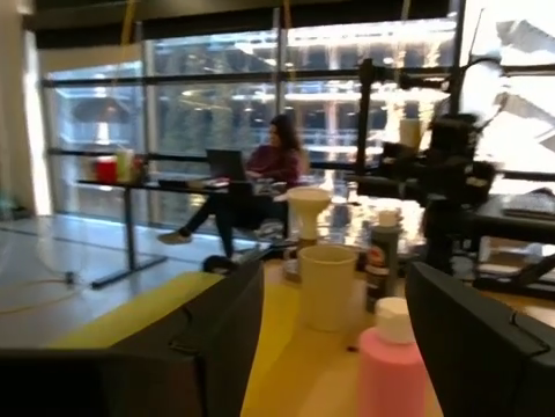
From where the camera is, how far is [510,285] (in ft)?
2.201

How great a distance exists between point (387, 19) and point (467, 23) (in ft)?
2.154

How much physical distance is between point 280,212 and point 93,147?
319.9 cm

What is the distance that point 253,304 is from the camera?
3.56 inches

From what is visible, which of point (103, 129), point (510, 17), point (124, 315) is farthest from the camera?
point (103, 129)

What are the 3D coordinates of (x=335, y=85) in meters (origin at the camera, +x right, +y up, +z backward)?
(0.553, 1.159, -3.507)

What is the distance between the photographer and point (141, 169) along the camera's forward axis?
8.654 feet

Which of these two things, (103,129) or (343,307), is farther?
(103,129)

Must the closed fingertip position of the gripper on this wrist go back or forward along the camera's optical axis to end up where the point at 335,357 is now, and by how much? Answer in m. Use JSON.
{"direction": "forward", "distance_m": 0.364}

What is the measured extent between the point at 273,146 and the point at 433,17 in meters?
1.770

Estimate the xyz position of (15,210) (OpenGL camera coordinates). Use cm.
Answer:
(-308.7, -2.2, -457.0)

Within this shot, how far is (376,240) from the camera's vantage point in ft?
1.889

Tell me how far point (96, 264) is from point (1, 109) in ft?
8.225

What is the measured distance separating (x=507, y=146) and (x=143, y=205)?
3.779 metres

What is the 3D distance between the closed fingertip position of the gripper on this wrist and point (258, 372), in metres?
0.363

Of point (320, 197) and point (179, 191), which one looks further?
point (179, 191)

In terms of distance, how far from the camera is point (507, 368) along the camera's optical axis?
0.197 feet

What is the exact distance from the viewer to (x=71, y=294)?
2.708 metres

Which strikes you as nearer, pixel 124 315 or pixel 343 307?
pixel 124 315

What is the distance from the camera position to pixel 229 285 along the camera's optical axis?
0.087 m

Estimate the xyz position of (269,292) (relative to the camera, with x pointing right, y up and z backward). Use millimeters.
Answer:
(-10, -120, -538)

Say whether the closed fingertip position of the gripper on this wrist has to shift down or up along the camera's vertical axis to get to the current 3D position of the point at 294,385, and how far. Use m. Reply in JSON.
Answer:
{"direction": "down", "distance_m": 0.179}

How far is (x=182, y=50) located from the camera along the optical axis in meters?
4.110

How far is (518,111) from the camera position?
117.38 inches

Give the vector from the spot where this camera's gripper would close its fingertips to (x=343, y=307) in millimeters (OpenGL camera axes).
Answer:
(81, -124, -431)

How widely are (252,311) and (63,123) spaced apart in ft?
18.010

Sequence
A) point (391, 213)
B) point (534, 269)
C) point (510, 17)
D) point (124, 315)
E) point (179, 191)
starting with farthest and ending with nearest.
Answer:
point (510, 17) > point (179, 191) > point (534, 269) > point (391, 213) > point (124, 315)
